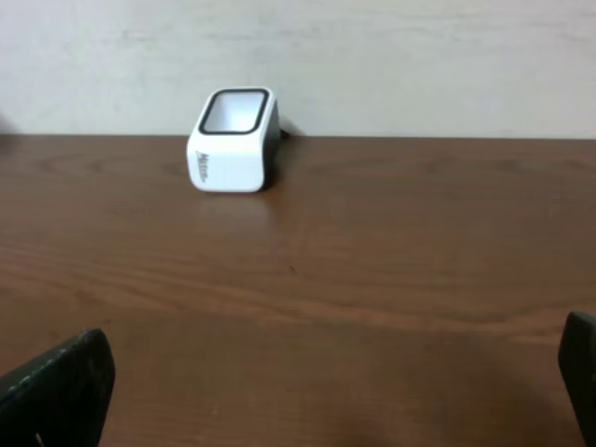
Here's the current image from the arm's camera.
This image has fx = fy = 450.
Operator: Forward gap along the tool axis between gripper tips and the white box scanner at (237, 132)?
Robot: 15.5 inches.
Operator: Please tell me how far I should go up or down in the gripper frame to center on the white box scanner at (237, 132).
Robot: 2.5 inches down.
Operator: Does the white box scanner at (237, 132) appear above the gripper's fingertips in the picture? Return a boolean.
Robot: True.
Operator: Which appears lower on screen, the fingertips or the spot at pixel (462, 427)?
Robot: The spot at pixel (462, 427).
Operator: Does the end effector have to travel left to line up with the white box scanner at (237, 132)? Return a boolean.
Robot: True
